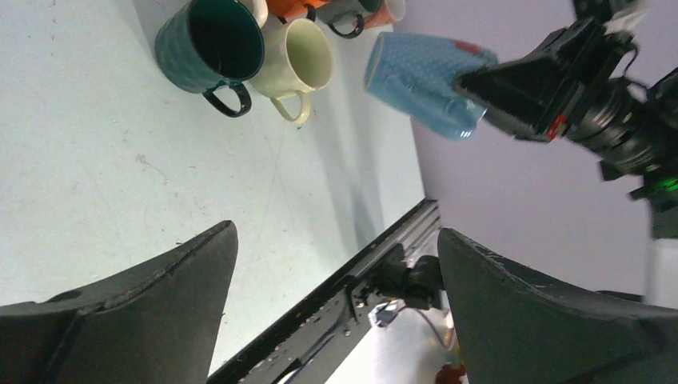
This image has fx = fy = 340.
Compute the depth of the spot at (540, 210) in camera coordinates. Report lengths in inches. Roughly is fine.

30 in

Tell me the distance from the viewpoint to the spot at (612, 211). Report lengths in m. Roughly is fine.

0.67 m

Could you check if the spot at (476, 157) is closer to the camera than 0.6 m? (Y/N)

N

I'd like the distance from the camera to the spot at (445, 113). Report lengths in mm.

291 mm

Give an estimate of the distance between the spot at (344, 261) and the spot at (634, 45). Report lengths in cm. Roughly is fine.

48 cm

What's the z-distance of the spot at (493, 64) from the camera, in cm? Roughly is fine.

29 cm

